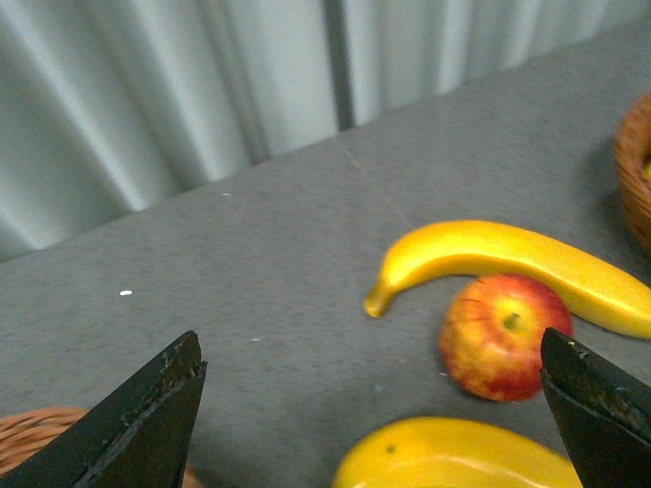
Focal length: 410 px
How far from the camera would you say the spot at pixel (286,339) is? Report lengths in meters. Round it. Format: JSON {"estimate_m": 0.30}
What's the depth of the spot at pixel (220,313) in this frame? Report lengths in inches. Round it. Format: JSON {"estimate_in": 13}
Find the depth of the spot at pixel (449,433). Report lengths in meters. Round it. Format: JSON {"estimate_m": 0.21}
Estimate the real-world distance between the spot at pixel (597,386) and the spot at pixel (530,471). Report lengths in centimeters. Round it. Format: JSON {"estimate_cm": 14}
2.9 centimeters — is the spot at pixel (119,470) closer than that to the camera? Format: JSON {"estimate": false}
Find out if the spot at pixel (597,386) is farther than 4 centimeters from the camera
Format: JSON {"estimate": true}
